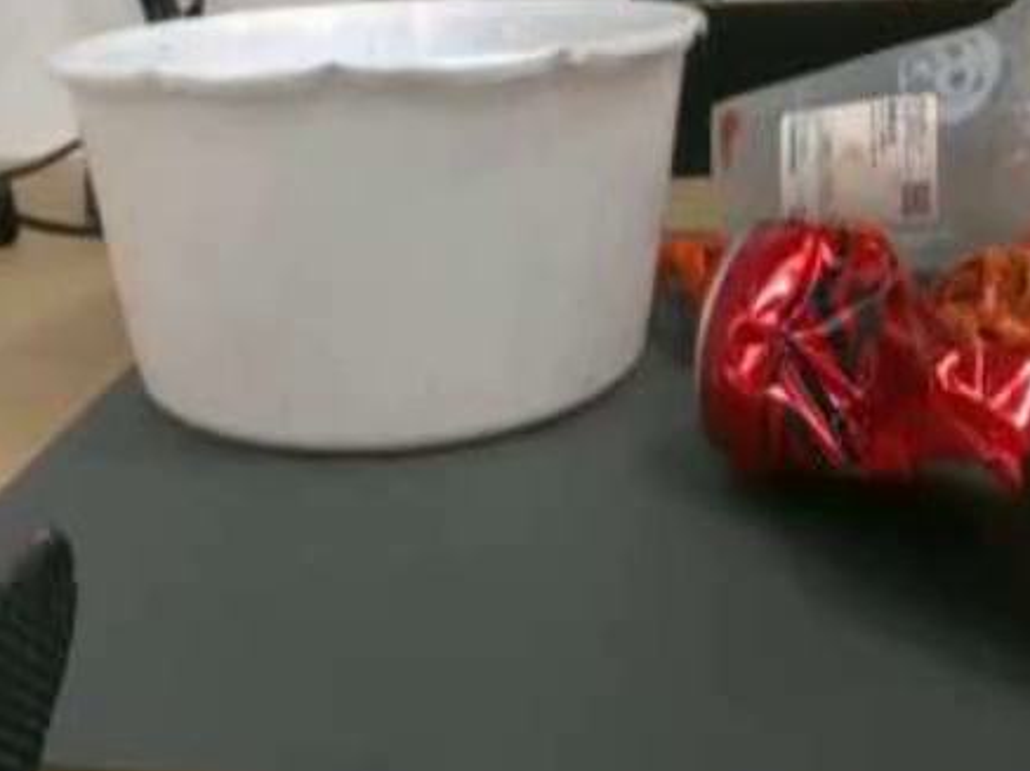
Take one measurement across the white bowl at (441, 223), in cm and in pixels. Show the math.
Real size ~ 17.6 cm
Edge pixels: (108, 235), (661, 216)
Size in the image = sqrt((661 - 108)**2 + (235 - 216)**2) = 553 px
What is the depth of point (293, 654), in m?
0.257
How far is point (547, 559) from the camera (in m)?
0.288
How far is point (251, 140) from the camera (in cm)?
31.2
